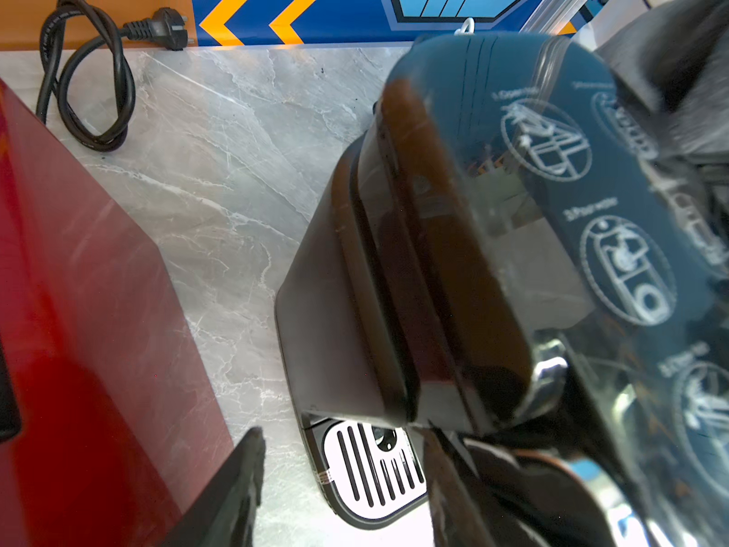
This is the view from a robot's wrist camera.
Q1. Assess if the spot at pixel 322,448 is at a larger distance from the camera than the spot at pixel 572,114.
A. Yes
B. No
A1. A.

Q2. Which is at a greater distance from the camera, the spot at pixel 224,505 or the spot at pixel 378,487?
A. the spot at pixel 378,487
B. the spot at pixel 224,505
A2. A.

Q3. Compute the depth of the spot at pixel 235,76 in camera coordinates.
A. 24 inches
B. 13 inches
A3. B.

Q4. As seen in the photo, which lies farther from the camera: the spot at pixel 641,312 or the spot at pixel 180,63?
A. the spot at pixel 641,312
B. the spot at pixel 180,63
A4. B.

